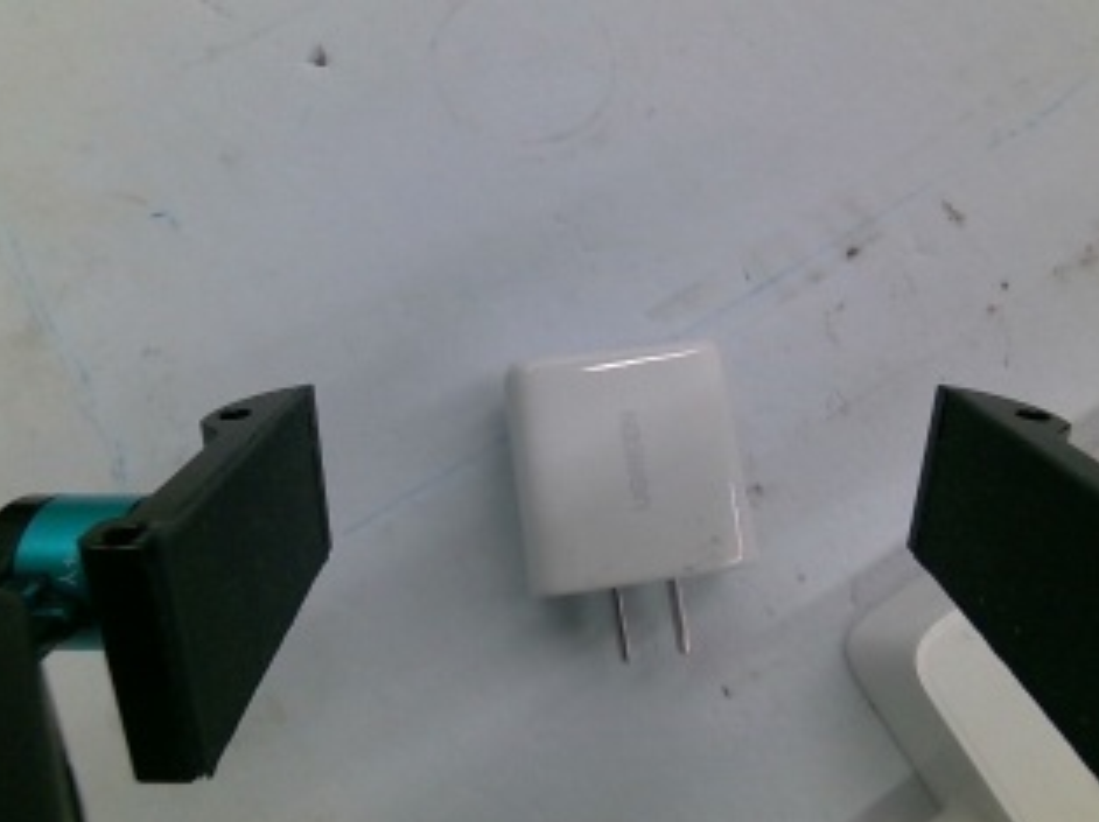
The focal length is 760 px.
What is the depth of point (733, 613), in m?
0.176
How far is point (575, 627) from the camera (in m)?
0.172
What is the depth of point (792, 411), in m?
0.188
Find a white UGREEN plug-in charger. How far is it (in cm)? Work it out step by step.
Position in the image: (631, 498)
Endpoints: (521, 518), (743, 489)
Size in pixels = √((743 - 521)² + (518 - 489)²) = 224 px
Physical size ≈ 4.5 cm
Distance = focal length · physical size / size in pixels = 760 · 4.5 / 224 = 15.3 cm
